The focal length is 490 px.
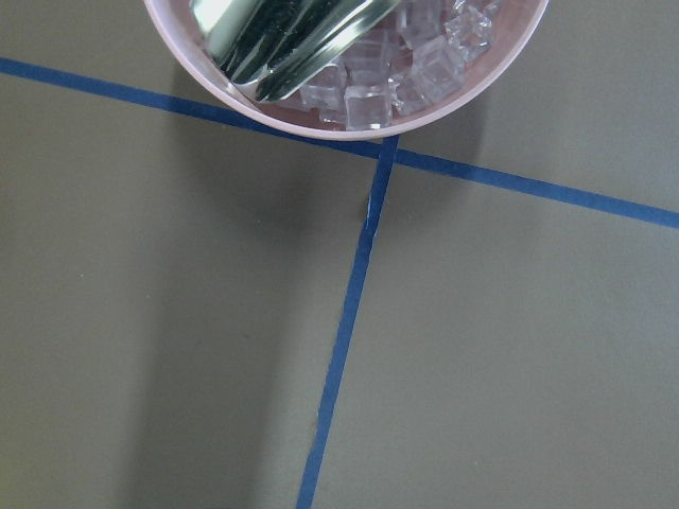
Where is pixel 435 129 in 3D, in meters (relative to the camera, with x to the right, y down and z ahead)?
(0.063, -0.081, 0.324)

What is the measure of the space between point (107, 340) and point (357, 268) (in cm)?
17.4

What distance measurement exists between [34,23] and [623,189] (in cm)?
40.6

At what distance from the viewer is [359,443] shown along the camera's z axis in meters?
0.330

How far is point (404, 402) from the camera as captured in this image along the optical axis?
329 millimetres

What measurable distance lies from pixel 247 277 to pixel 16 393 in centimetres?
17.6

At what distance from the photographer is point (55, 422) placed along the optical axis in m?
0.331

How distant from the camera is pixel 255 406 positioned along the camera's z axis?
1.082 ft

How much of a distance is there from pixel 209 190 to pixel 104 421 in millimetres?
172

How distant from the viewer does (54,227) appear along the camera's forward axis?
12.91 inches

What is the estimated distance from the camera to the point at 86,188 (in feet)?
1.073

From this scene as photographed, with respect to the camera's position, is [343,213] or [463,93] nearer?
[463,93]

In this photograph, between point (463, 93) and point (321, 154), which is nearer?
point (463, 93)

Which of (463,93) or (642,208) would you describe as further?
(642,208)

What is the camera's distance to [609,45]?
1.054 feet

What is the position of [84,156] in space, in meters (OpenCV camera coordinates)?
(-0.171, -0.064, 0.326)

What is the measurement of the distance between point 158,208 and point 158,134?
0.161ft

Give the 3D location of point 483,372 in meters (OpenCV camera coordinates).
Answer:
(0.095, 0.080, 0.328)

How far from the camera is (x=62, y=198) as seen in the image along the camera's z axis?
0.327 metres

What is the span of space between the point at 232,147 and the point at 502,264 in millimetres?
195

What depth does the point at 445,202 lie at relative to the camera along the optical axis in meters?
0.325
